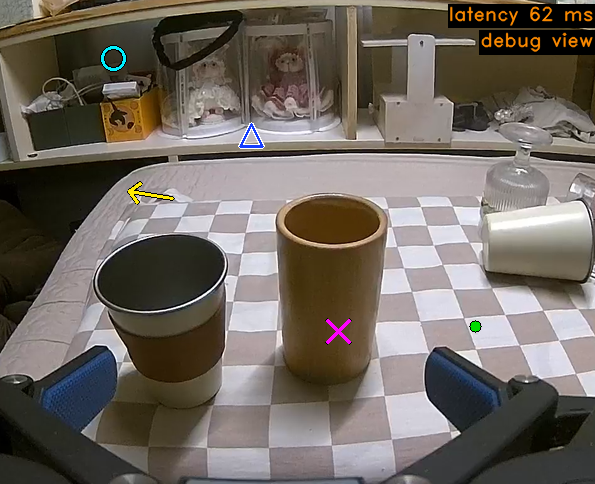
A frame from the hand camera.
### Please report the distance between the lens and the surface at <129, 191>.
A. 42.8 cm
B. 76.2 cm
B

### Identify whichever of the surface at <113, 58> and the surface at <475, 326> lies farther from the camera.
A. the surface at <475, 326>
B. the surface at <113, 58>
B

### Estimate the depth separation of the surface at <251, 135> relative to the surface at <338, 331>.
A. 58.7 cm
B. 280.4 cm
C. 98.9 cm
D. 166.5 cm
A

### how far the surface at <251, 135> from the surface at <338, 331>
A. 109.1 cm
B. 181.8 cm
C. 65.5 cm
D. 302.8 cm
C

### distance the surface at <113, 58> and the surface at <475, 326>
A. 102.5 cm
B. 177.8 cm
A

